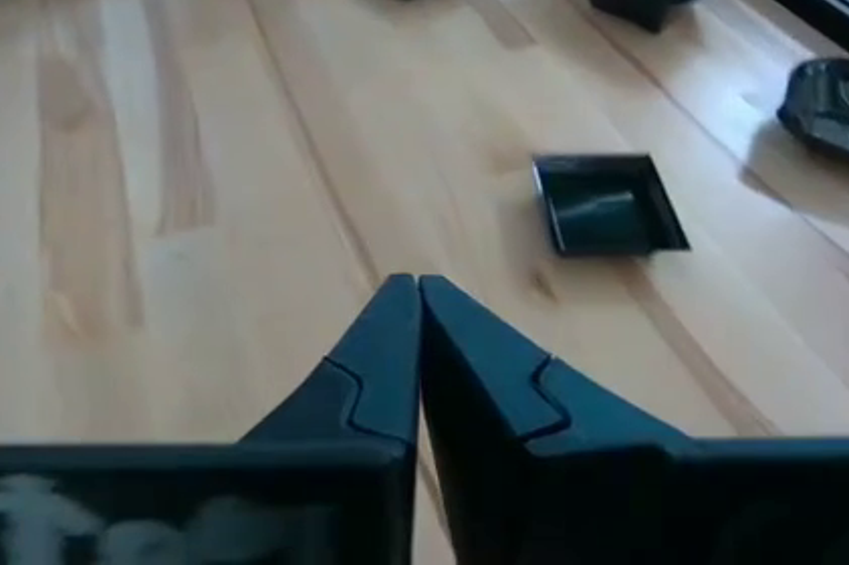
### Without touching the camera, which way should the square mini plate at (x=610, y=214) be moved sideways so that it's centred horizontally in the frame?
Left

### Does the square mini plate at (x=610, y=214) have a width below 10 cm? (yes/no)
Yes

